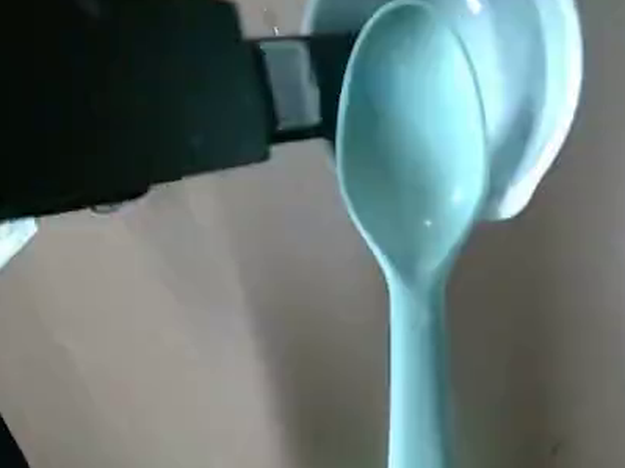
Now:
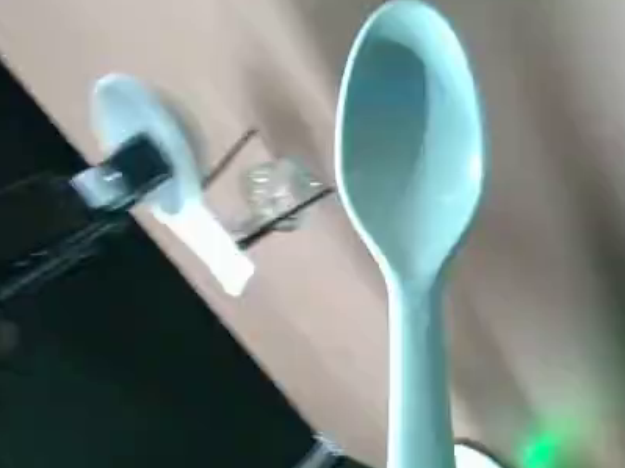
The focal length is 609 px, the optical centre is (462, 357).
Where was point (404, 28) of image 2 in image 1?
moved
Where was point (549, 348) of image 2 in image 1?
hidden
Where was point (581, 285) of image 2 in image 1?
[469, 353]
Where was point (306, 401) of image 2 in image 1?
[43, 454]
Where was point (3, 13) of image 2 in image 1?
out of view
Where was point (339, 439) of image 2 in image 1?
out of view
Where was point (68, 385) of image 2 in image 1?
out of view
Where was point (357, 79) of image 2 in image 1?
moved
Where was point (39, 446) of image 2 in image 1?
out of view
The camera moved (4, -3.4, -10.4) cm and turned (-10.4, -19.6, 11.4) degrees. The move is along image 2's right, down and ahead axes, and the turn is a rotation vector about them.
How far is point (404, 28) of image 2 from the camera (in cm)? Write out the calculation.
Match in image 1: it moved, so can't triangulate
Depth ≈ 15.4 cm
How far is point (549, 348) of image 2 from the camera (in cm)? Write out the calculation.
Match in image 1: hidden, so can't triangulate
Depth ≈ 59.5 cm
